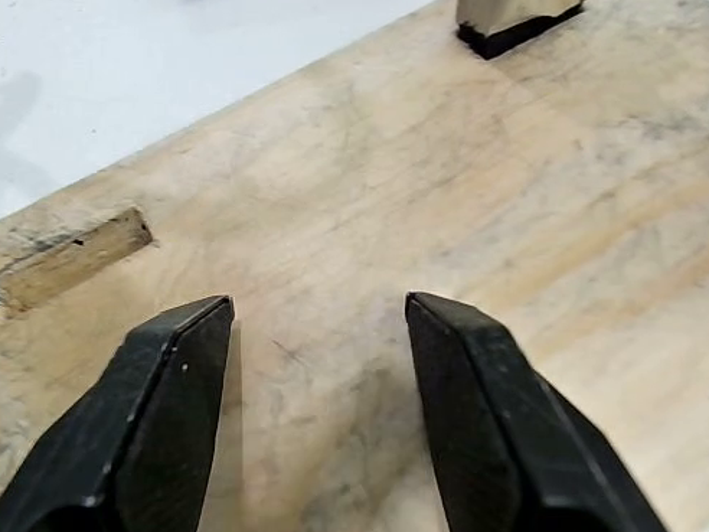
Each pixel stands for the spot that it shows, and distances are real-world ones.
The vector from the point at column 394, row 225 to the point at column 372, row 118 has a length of 4.0 cm.
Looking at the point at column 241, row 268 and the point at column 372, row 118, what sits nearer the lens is the point at column 241, row 268.
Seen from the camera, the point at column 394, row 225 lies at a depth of 12.0 cm.
